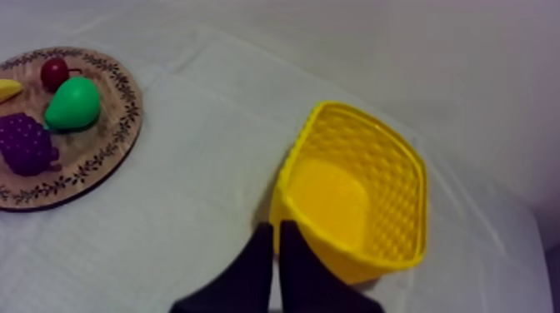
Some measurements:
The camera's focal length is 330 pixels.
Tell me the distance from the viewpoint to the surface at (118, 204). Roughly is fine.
The camera is 0.33m from the surface at (118, 204).
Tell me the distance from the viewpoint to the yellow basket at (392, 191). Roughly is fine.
The camera is 0.45m from the yellow basket at (392, 191).
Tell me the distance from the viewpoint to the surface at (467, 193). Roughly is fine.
The camera is 0.60m from the surface at (467, 193).
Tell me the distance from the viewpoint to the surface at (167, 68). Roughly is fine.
The camera is 0.49m from the surface at (167, 68).
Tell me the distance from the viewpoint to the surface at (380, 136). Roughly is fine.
The camera is 0.44m from the surface at (380, 136).
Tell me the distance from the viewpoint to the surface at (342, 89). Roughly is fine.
The camera is 0.65m from the surface at (342, 89).
